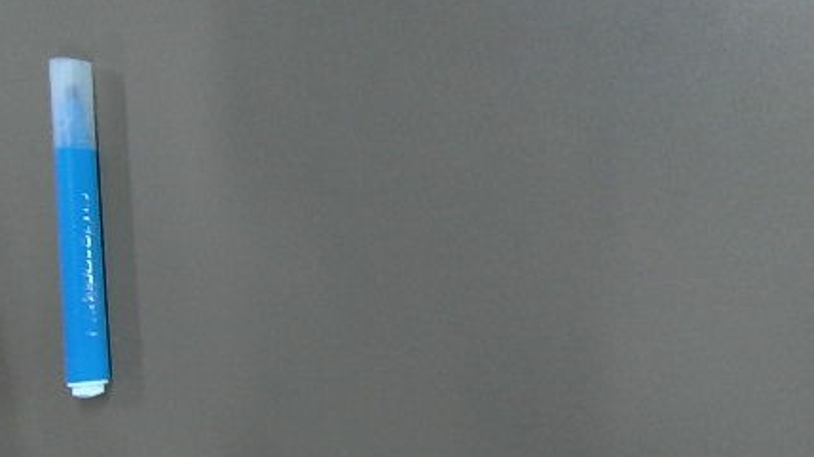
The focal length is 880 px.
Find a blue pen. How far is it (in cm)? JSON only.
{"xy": [76, 162], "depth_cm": 34.5}
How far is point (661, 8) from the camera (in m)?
0.329
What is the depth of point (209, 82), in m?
0.350
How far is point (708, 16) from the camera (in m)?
0.327
